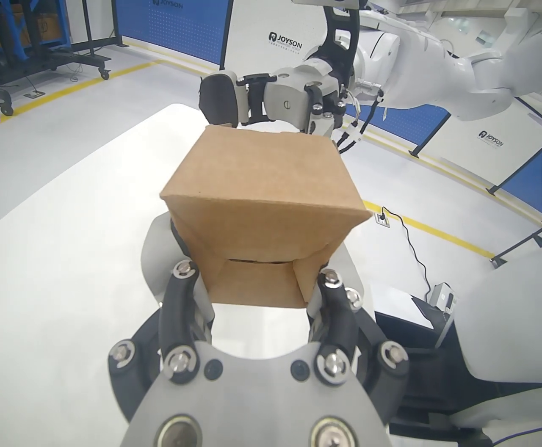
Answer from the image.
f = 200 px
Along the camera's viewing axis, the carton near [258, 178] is 3.2 in out.
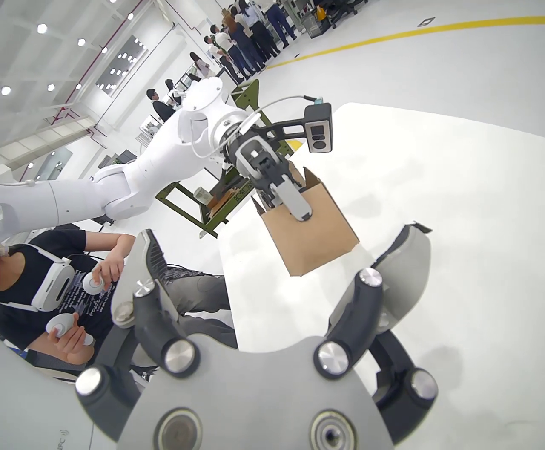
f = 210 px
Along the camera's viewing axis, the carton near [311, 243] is 8.6 in out.
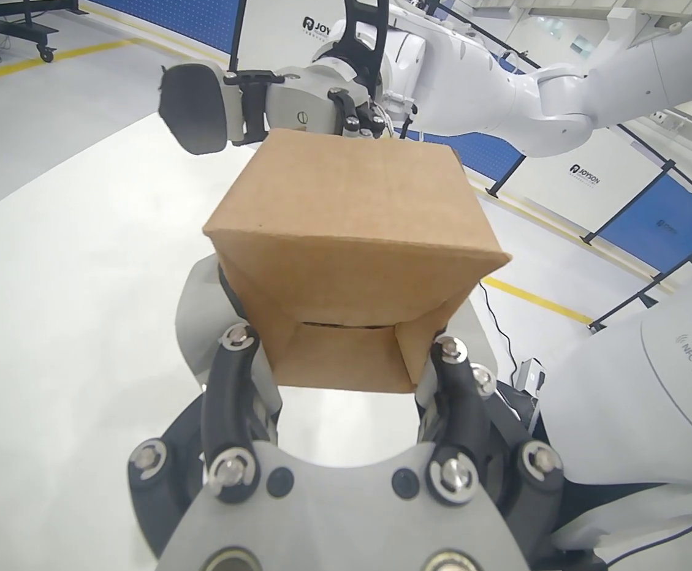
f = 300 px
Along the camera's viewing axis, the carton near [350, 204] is 3.2 in out.
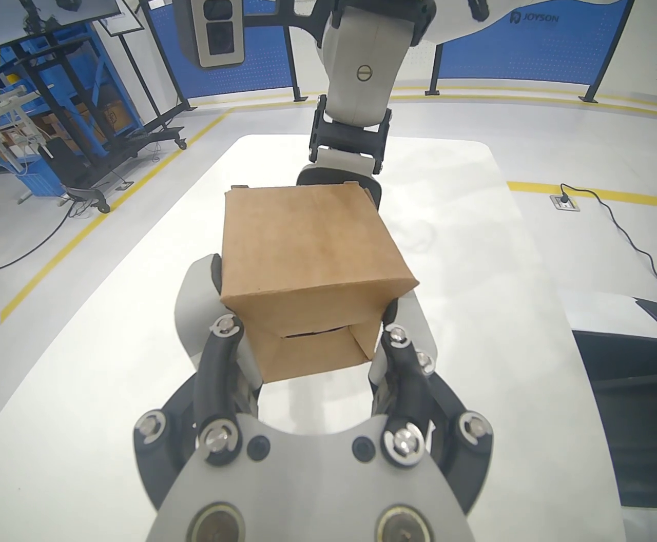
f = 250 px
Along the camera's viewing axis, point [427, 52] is 87.0 in out.
